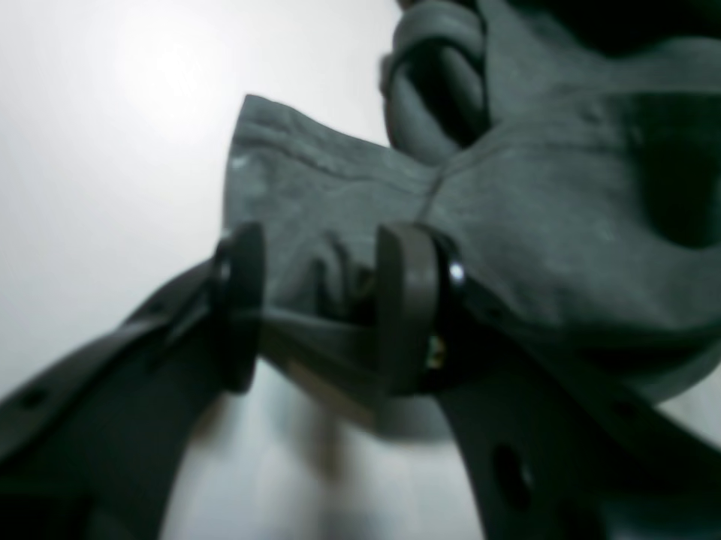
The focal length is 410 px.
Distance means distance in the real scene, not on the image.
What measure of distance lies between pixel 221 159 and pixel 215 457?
0.094 meters

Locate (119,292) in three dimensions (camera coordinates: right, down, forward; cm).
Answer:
(-7.0, 0.7, 11.2)

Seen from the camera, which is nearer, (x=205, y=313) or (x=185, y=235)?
(x=205, y=313)

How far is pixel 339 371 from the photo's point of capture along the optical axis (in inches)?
5.45

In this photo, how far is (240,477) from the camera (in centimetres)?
12.6

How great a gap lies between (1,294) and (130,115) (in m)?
0.061

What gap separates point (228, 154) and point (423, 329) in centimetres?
8.4

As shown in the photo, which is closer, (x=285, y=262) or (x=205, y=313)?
(x=205, y=313)

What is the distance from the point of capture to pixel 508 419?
0.250 ft

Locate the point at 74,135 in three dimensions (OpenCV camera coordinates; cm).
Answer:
(-8.0, -3.8, 10.8)

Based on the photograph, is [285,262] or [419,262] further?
[285,262]

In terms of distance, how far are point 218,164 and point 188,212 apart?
0.059ft

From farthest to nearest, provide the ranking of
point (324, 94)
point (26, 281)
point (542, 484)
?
1. point (324, 94)
2. point (26, 281)
3. point (542, 484)

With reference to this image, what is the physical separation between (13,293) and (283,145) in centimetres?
8.7

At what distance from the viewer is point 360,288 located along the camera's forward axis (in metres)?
0.116

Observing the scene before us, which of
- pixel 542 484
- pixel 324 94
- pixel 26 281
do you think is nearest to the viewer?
pixel 542 484

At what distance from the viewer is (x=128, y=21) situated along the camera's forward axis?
0.379 feet

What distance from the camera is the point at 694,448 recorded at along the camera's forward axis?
5.4cm

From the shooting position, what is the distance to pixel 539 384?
0.226 feet

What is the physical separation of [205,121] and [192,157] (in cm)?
1.3

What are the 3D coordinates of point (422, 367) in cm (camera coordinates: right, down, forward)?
(1.4, 2.2, 9.4)

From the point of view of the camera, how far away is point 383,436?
0.485 feet

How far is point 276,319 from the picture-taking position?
114 mm
